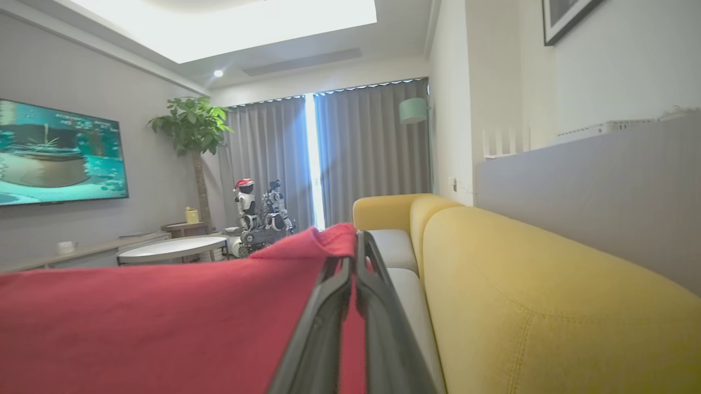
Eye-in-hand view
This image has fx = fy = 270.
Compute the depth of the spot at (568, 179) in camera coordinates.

Roughly 67.5cm from the viewpoint.

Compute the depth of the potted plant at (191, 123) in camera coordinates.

Roughly 296.5cm from the viewpoint.

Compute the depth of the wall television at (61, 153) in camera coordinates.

Roughly 199.5cm from the viewpoint.

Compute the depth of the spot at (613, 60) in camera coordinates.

Roughly 78.5cm from the viewpoint.

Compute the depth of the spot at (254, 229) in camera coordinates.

Roughly 347.5cm from the viewpoint.

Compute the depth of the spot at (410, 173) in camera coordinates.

Roughly 350.5cm from the viewpoint.

